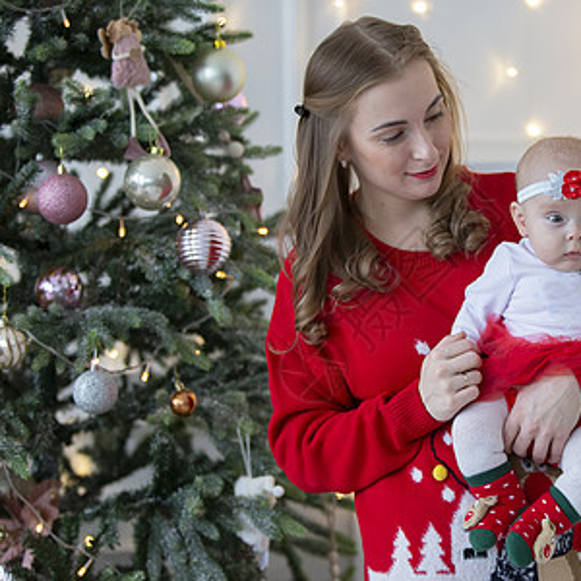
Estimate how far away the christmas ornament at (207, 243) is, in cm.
191.5
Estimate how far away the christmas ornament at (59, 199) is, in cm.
182.8
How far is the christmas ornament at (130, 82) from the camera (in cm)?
183.7
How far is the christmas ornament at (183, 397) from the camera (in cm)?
195.7
